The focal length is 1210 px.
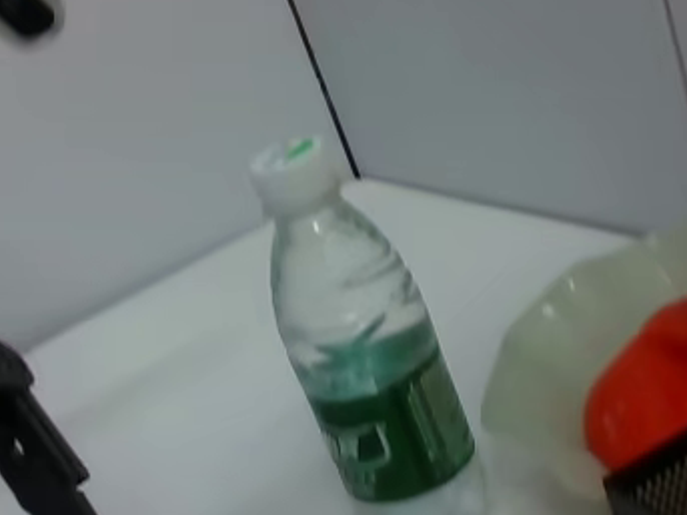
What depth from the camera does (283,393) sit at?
2.250 ft

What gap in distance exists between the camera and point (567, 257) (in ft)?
2.360

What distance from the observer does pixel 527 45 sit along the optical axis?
714mm

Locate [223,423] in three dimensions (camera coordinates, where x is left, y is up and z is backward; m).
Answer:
(0.068, -0.094, -0.678)

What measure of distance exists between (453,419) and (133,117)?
0.493 m

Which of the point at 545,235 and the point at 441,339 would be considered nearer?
the point at 441,339

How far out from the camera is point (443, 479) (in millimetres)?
491

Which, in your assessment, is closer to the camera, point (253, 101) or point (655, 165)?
point (655, 165)

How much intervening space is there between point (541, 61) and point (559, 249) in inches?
4.44

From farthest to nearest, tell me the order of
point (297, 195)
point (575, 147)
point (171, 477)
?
point (575, 147) > point (171, 477) > point (297, 195)

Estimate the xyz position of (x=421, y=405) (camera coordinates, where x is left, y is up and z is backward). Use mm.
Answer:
(-31, -59, -479)

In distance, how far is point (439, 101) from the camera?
830 mm

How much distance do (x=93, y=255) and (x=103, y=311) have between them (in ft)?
0.147

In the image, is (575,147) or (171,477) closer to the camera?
(171,477)

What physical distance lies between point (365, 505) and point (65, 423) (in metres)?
0.311

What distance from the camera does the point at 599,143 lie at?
70.0 cm

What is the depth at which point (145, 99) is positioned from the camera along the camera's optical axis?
2.988 feet

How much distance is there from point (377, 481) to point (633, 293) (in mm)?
155

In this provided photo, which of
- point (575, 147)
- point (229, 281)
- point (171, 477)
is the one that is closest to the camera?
point (171, 477)

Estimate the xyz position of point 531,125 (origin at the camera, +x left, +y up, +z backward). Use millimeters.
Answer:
(-115, 81, -749)

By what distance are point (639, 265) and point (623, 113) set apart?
0.137 meters

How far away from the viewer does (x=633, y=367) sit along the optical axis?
1.522ft

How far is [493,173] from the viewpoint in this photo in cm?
81.6
